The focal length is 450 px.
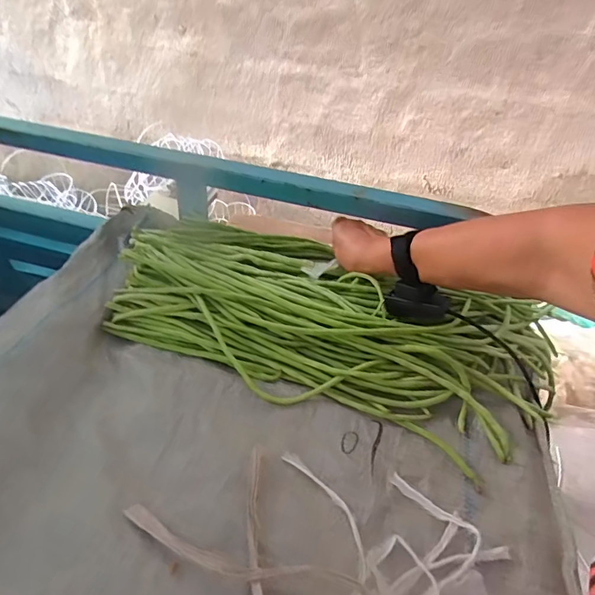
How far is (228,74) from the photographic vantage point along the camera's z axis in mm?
1780

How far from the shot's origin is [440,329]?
0.525m

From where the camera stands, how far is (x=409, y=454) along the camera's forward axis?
446 mm

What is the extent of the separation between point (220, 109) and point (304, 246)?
1.429 metres

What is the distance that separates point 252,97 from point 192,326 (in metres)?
1.566

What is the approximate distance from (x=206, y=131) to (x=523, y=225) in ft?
5.888

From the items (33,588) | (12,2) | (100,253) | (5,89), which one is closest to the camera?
(33,588)

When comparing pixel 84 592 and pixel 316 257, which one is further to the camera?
pixel 316 257

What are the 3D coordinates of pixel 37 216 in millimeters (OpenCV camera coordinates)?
(-453, -142, 777)

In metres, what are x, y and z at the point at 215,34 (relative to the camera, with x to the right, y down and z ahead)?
(-0.308, -0.992, 1.680)

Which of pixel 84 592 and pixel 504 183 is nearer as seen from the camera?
pixel 84 592

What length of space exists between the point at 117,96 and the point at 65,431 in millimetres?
1817

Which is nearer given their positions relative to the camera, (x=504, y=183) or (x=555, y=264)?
(x=555, y=264)

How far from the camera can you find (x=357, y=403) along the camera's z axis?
480 mm

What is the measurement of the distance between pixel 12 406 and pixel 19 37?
2018 millimetres

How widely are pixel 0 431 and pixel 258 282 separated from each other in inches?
12.32

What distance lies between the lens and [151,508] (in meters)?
0.394

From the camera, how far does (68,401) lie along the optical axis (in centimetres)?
47.9

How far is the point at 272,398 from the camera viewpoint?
48.1 centimetres

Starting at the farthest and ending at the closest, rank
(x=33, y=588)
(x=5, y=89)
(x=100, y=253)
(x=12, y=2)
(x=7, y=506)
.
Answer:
1. (x=5, y=89)
2. (x=12, y=2)
3. (x=100, y=253)
4. (x=7, y=506)
5. (x=33, y=588)

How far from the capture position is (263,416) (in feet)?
1.553

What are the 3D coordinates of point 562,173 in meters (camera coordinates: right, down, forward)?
(1.113, -0.520, 1.872)

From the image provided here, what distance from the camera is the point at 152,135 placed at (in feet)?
6.504
